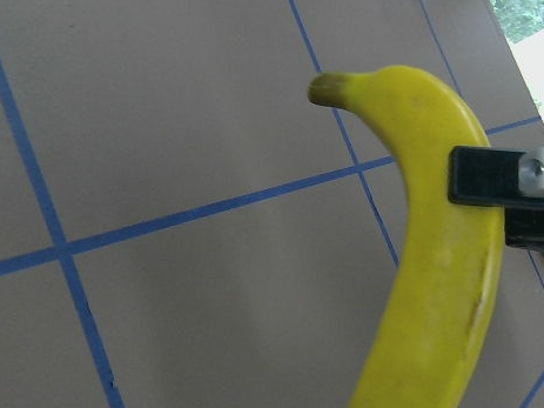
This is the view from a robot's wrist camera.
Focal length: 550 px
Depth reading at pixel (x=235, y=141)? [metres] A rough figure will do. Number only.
0.56

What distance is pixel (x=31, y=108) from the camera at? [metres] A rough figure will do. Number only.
0.42

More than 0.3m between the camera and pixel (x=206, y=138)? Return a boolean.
true

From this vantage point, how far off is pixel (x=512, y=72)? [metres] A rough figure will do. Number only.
1.22

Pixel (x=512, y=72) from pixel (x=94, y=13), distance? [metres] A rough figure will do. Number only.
1.03

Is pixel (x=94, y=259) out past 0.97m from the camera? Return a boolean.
false

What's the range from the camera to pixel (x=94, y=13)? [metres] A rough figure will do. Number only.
0.49

